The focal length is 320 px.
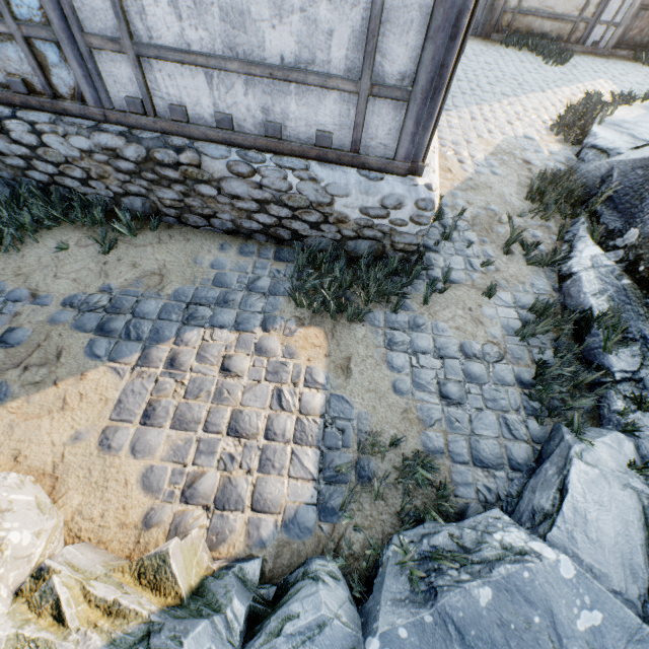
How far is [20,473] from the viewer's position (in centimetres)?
233

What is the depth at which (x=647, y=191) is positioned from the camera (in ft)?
13.1

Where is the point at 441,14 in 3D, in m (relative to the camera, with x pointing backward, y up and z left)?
(-2.20, 2.10, -0.79)

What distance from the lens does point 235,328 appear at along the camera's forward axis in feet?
10.4

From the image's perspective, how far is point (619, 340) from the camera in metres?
3.16

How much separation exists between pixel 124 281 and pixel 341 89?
278 cm

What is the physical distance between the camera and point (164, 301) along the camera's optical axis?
329cm

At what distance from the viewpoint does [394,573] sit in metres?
1.98

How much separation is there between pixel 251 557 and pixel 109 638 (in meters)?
0.81

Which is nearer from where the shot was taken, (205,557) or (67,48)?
(205,557)

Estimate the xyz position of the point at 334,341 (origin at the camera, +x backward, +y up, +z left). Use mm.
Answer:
(-3186, -164, -95)

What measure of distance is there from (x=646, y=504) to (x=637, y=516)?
0.16 m

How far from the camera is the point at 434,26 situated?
88.7 inches

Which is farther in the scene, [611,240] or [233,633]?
[611,240]

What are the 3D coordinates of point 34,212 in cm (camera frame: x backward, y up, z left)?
(-359, 124, 321)

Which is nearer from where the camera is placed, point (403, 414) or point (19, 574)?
point (19, 574)

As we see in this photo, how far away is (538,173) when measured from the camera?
4.95m

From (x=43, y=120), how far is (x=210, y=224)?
1.79 m

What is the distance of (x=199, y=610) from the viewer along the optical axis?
1.77 metres

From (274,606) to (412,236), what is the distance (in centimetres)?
327

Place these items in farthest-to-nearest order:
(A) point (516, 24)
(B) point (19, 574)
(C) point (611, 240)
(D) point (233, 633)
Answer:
(A) point (516, 24) → (C) point (611, 240) → (B) point (19, 574) → (D) point (233, 633)

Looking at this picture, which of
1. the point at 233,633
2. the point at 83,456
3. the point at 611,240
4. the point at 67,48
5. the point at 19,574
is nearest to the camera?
the point at 233,633

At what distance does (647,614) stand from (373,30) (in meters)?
4.21
